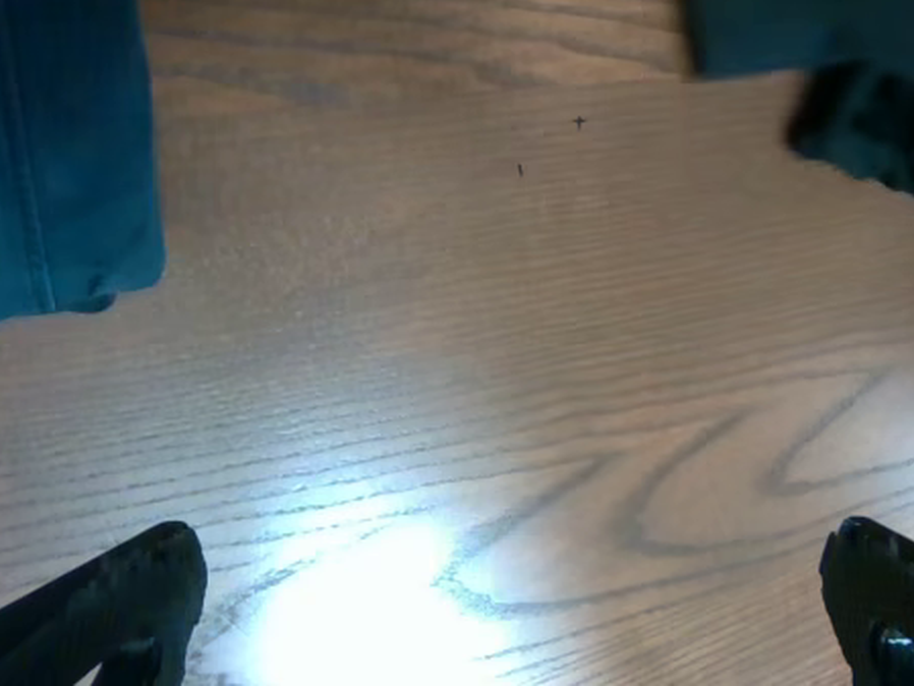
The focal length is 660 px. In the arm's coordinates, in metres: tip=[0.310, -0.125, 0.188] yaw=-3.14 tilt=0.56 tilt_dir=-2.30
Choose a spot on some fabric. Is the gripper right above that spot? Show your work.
Fabric: pixel (11, 229)
Spot straight below the gripper: (329, 375)
Offset right in the picture: about -0.091 m
Offset up in the picture: about 0.052 m
Picture right, in the arm's axes = (cos(yaw), sin(yaw)) = (cos(-3.14), sin(-3.14)) = (-1.000, -0.002)
Picture up, in the arm's axes = (-sin(yaw), cos(yaw)) = (0.002, -1.000)
Move = offset right * picture right + offset up * picture up = -0.091 * (-1.000, -0.002) + 0.052 * (0.002, -1.000) = (0.091, -0.052) m
New position = tip + move = (0.310, -0.125) + (0.091, -0.052) = (0.401, -0.177) m
Distance to move = sqrt(0.091^2 + (-0.052)^2) = 0.105 m
Lined up (within 0.02 m)? 0.105 >= 0.02, so no
